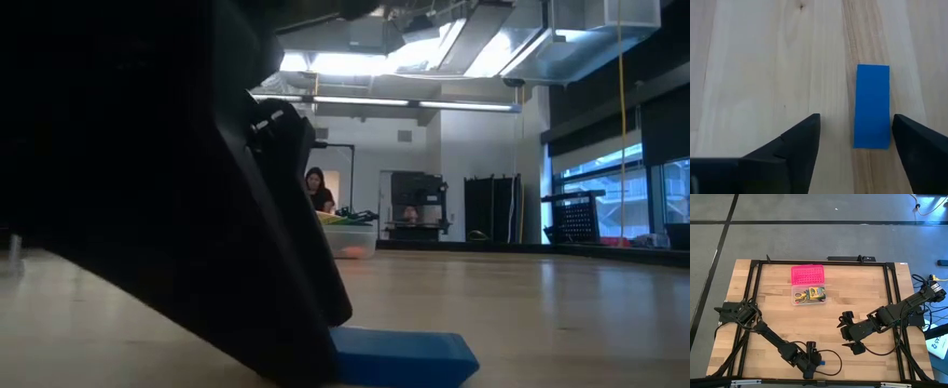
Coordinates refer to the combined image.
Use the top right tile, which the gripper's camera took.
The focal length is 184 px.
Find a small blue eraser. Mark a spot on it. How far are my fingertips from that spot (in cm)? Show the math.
Where the fingertips would meet: pixel (856, 125), depth ~ 11.0 cm
Small blue eraser: pixel (872, 105), depth ~ 11.0 cm
Forward = object depth - fingertip depth = 11.0 - 11.0 = 0.0 cm
Right of the fingertips ~ 1.0 cm
Down from the fingertips ~ -1.2 cm
Distance = sqrt(forward**2 + right**2 + down**2) = sqrt(0.0**2 + 1.0**2 + (-1.2)**2) = 1.6 cm
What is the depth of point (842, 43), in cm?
12.8
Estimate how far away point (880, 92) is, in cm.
11.2
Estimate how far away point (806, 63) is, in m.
0.124
